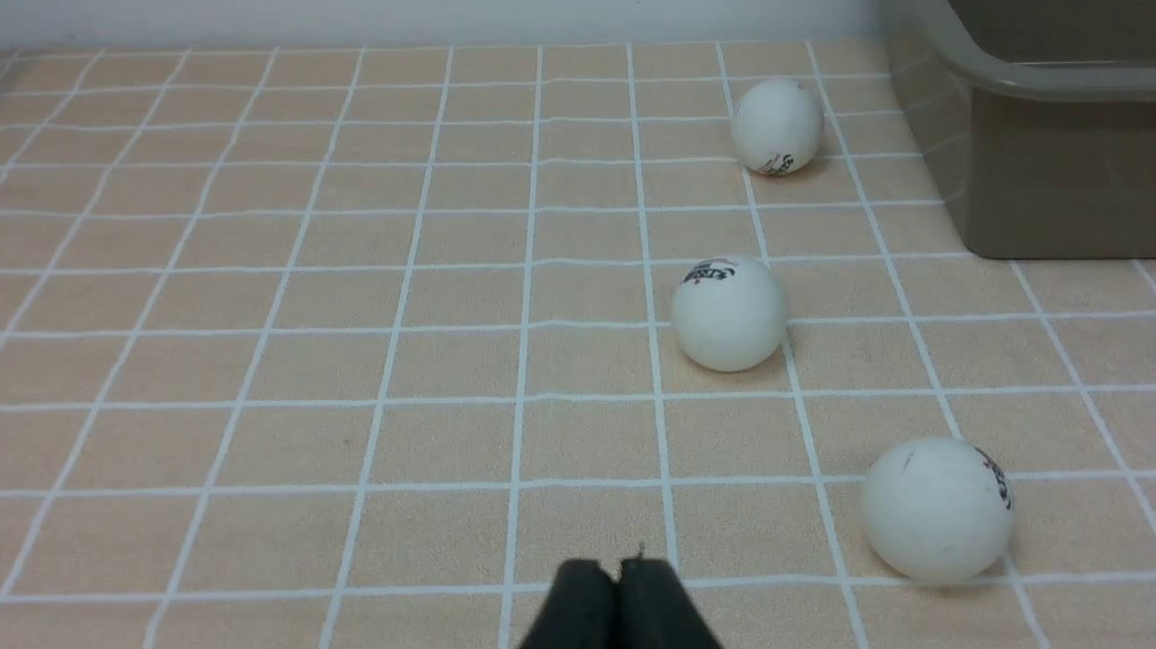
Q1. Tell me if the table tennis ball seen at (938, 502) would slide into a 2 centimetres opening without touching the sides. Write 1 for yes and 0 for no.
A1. 0

